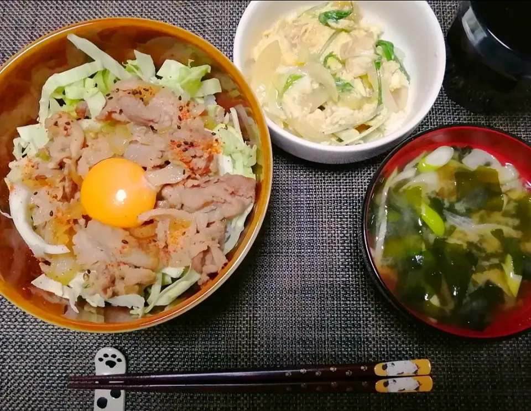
Q1. How far away does the wooden chopstick @ 280,386 sit from the point where this was shot? I need it in inches. No need to be exact. Tell me briefly.
A1. Somewhere near 16 inches.

Q2. does the sliced pork @ 213,195 exceed 6.2 inches in distance from the camera
A2. Yep

Q3. How far off is pixel 530,345 from whoever took this picture? I need it in inches. No need to be exact. Tell me briefly.
A3. Around 17 inches.

Q4. I'm wondering how far the sliced pork @ 213,195 is from the wooden chopstick @ 280,386. I need it in inches. No need to be exact. Tell me briefly.
A4. Best guess: 5 inches.

Q5. is pixel 120,185 closer than 30 inches to the camera
A5. Yep

Q6. How far do you reckon pixel 227,235 is from pixel 120,185? I need it in inches. No need to be exact. Tell me briefly.
A6. Roughly 3 inches.

Q7. Checking: how far is pixel 227,235 from my camera right now? I need it in inches. No need to be exact. Tell me briefly.
A7. Depth: 16 inches.

Q8. From the camera, how far is pixel 133,79? I need it in inches. No need to be exact. Tell me briefly.
A8. Roughly 17 inches from the viewpoint.

